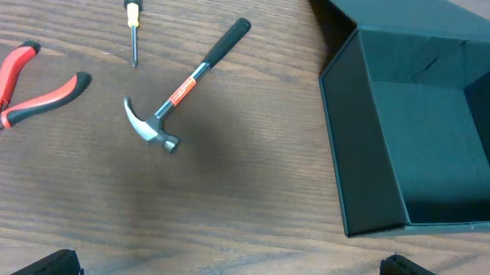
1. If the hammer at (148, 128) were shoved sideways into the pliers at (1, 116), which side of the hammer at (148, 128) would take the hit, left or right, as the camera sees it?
left
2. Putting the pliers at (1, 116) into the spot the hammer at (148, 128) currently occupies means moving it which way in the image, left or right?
right
